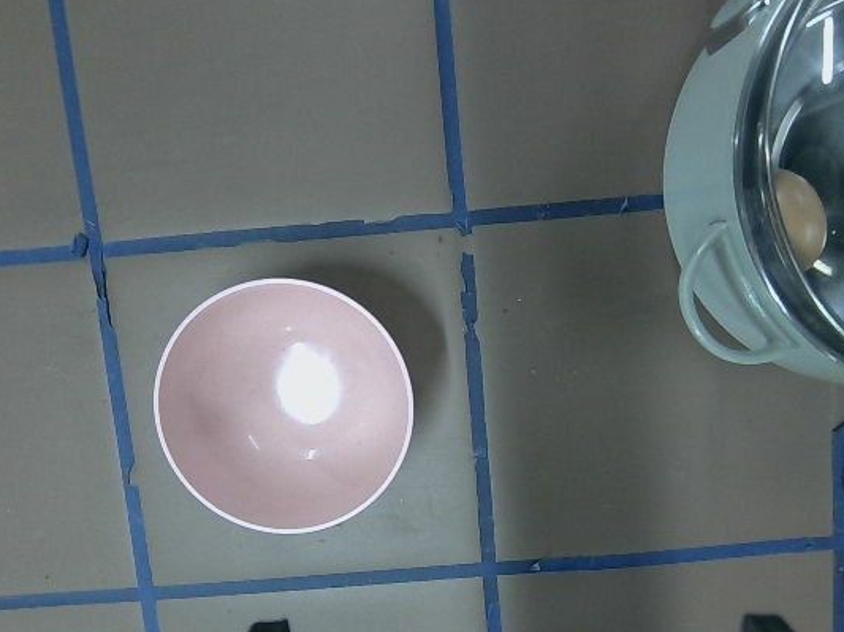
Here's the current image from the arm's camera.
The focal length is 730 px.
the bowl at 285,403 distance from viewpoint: 483 mm
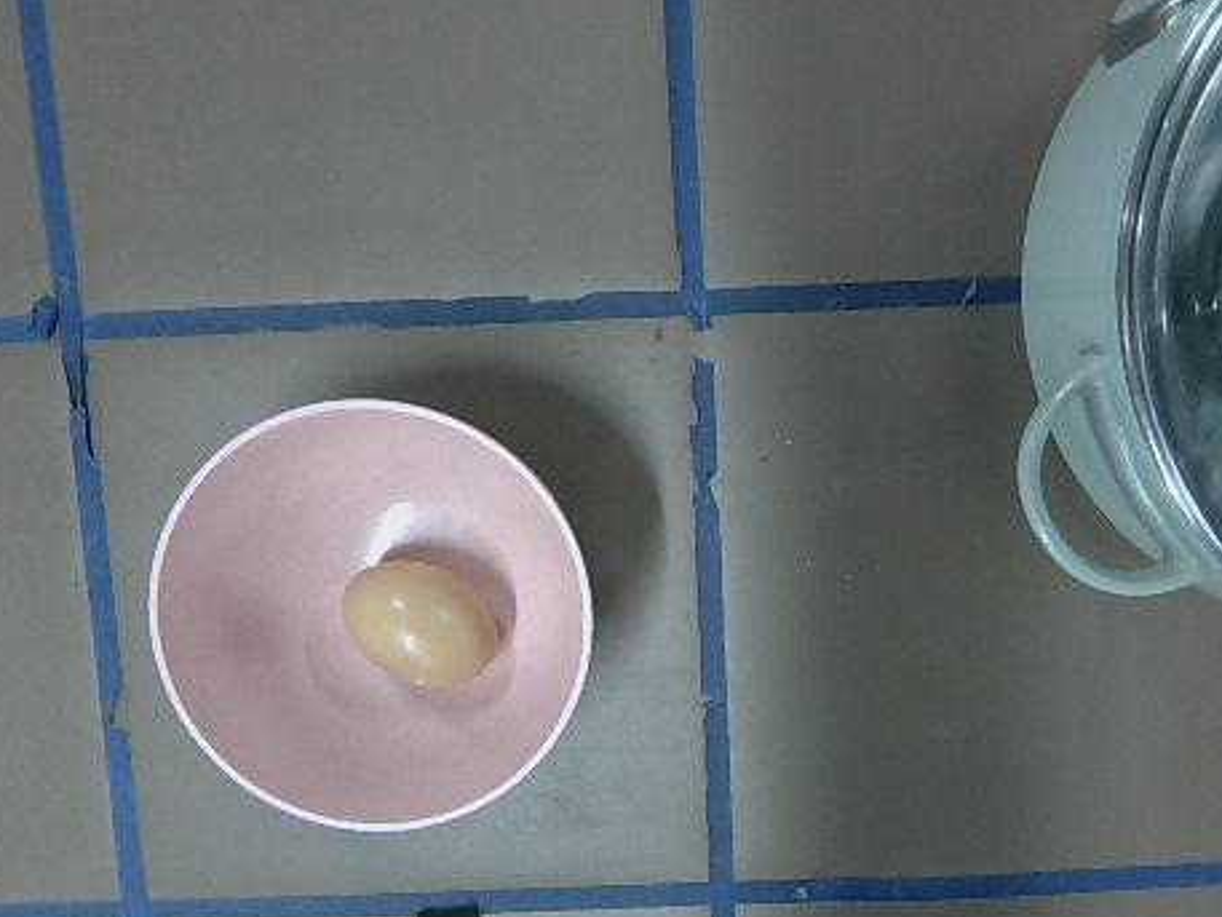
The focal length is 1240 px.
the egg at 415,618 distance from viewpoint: 449 mm
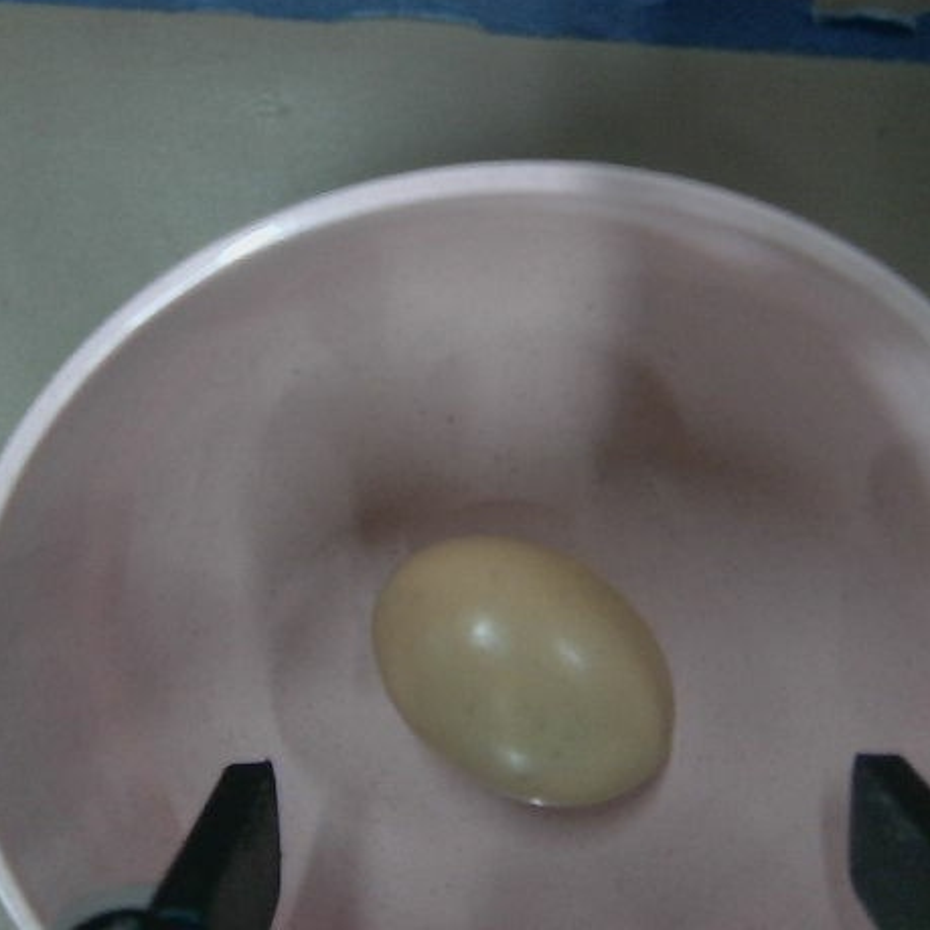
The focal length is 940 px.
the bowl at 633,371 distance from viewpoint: 168 mm
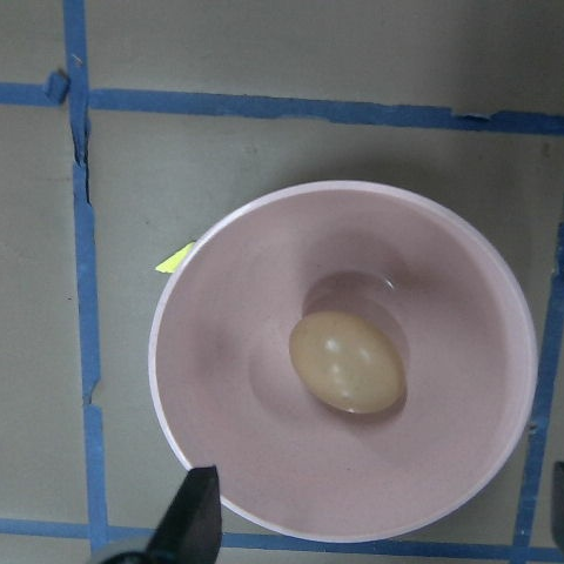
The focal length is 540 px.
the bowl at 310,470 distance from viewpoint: 254 mm
